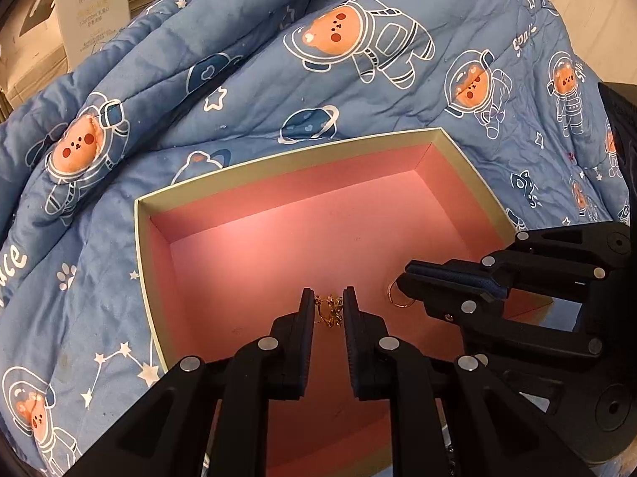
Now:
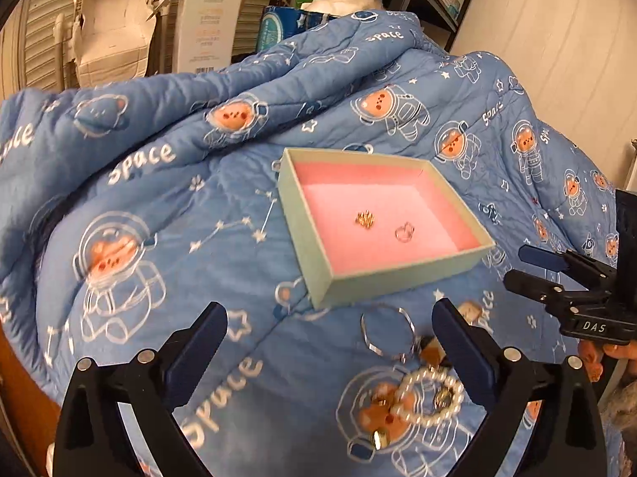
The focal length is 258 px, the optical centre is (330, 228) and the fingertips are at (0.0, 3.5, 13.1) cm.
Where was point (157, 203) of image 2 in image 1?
[33, 338]
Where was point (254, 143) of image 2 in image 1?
[135, 161]
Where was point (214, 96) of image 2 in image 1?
[54, 122]
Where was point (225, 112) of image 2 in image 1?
[65, 145]
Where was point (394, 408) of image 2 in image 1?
out of view
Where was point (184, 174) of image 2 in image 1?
[46, 271]
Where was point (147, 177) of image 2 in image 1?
[14, 300]
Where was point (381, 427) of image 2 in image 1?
out of view
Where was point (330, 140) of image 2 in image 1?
[259, 113]
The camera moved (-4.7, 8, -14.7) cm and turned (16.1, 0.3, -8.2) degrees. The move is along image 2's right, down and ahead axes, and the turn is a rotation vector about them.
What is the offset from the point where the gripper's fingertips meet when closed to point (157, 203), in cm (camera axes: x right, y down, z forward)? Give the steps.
Match in image 1: (33, 338)
Lens distortion: too large to triangulate
Depth by eye ≈ 19.0 cm
Right of the camera ≈ -15.3 cm
Down from the camera ≈ -2.2 cm
Offset = (right, down, depth) − fingertips = (-15.3, -2.2, 19.0) − (0.0, 3.5, 13.1) = (-15.3, -5.7, 5.9) cm
Between the fingers? no
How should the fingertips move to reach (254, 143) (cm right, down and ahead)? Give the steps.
Match in image 1: (135, 161)
Lens distortion: too large to triangulate
Depth by eye ≈ 30.9 cm
Right of the camera ≈ -9.8 cm
Down from the camera ≈ -10.9 cm
Offset = (right, down, depth) − fingertips = (-9.8, -10.9, 30.9) − (0.0, 3.5, 13.1) = (-9.8, -14.4, 17.8) cm
Between the fingers? no
